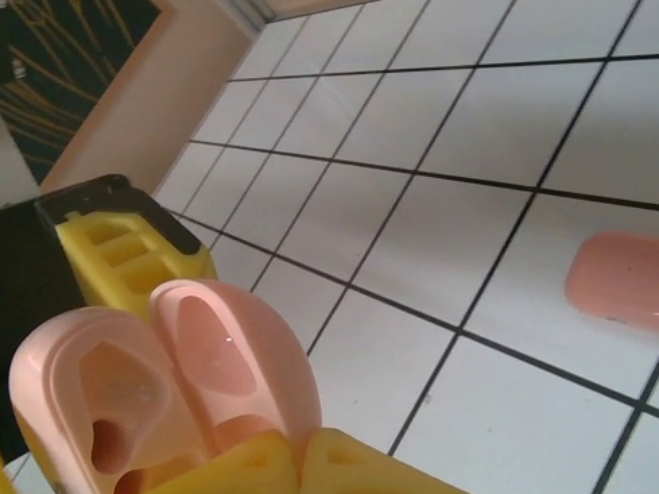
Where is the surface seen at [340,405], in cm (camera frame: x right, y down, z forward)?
(0.7, 10.3, 34.4)

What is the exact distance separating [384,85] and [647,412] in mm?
347

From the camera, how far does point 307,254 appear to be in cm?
44.2

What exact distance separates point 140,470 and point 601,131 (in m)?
0.331

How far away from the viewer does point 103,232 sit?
0.126 m

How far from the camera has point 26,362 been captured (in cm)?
7.5

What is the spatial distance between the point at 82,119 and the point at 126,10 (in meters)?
0.155

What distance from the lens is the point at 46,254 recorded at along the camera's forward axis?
0.135 m

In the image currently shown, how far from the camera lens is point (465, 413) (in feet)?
0.956

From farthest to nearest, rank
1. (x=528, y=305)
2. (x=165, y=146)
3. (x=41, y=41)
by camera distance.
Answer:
(x=165, y=146), (x=41, y=41), (x=528, y=305)

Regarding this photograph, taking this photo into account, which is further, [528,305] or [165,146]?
[165,146]

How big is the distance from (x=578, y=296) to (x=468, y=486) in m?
0.111

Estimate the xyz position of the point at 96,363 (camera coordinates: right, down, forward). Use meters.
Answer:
(-0.037, 0.019, 0.081)

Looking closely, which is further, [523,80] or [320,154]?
[320,154]

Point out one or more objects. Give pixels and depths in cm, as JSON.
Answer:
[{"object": "shut coral-pink case", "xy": [643, 281], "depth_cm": 25.3}]

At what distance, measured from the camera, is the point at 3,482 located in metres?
0.079

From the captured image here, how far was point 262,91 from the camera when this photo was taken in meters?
0.651

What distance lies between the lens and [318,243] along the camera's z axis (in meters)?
0.440
